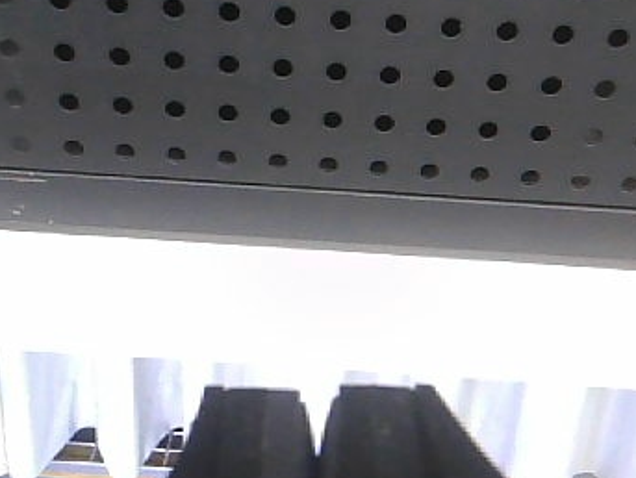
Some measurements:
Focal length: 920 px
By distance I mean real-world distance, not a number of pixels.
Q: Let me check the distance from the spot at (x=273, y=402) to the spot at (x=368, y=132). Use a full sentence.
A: The straight-line distance between the spot at (x=273, y=402) and the spot at (x=368, y=132) is 0.184 m.
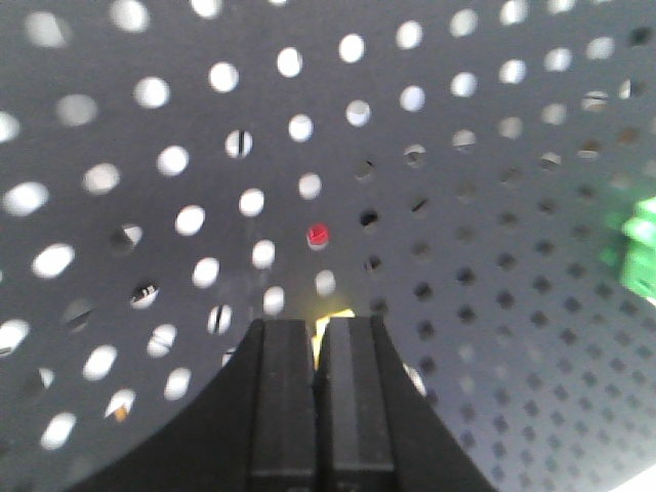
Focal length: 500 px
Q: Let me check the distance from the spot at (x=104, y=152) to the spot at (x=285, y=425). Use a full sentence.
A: The straight-line distance between the spot at (x=104, y=152) and the spot at (x=285, y=425) is 0.077 m.
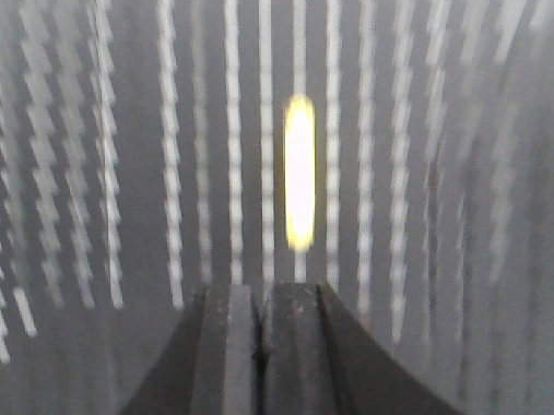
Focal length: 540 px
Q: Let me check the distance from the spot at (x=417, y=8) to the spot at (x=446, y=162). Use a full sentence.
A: The straight-line distance between the spot at (x=417, y=8) and the spot at (x=446, y=162) is 0.074 m.
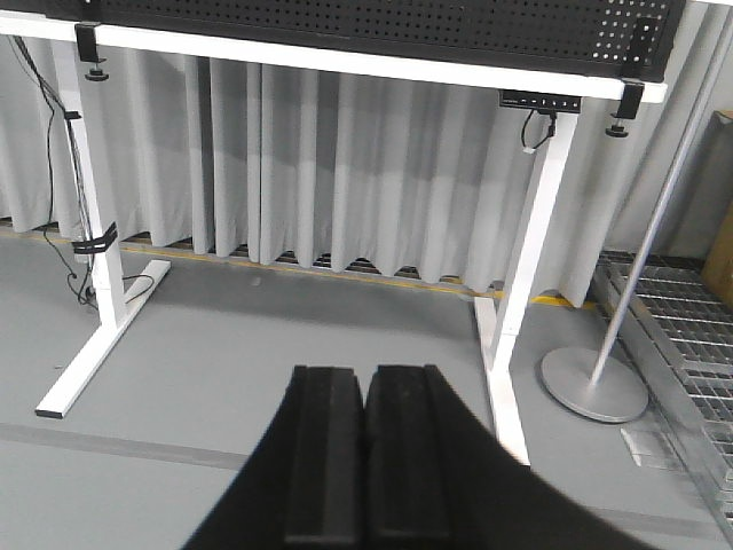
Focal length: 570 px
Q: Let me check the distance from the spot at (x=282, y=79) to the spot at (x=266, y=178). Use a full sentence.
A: The straight-line distance between the spot at (x=282, y=79) and the spot at (x=266, y=178) is 0.303 m.
